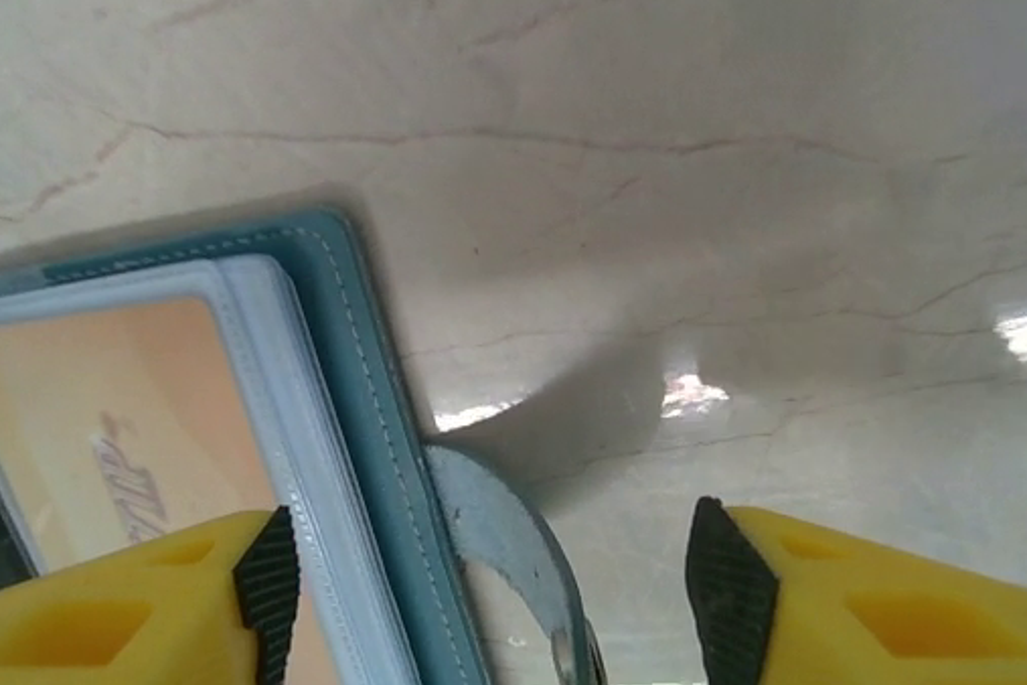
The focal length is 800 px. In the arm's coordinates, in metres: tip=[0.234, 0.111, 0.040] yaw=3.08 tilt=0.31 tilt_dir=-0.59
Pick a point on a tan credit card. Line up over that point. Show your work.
Tan credit card: pixel (110, 410)
Spot straight below the gripper: (547, 416)
Gap right in the image ≈ -0.079 m
Gap up in the image ≈ -0.008 m
Image right, in the arm's axes = (cos(yaw), sin(yaw)) = (cos(3.08), sin(3.08)) = (-0.998, 0.062)
Image up, in the arm's axes = (-sin(yaw), cos(yaw)) = (-0.062, -0.998)
Move = gap right * image right + gap up * image up = -0.079 * (-0.998, 0.062) + (-0.008) * (-0.062, -0.998) = (0.079, 0.003) m
Target = tip + move = (0.234, 0.111) + (0.079, 0.003) = (0.313, 0.114) m
Distance to move = sqrt(0.079^2 + 0.003^2) = 0.079 m
Lined up to begin with (within 0.02 m)? 0.079 >= 0.02, so no
